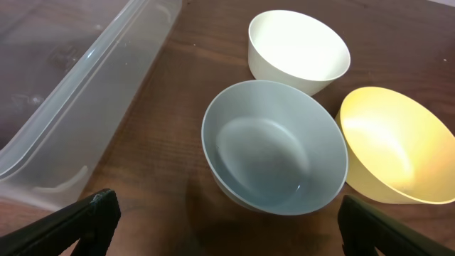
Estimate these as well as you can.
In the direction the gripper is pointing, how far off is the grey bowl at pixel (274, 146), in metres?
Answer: 0.134 m
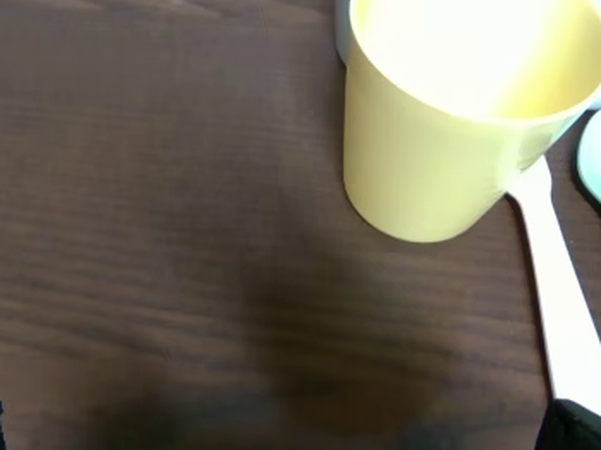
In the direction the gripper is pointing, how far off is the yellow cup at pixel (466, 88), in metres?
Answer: 0.146 m
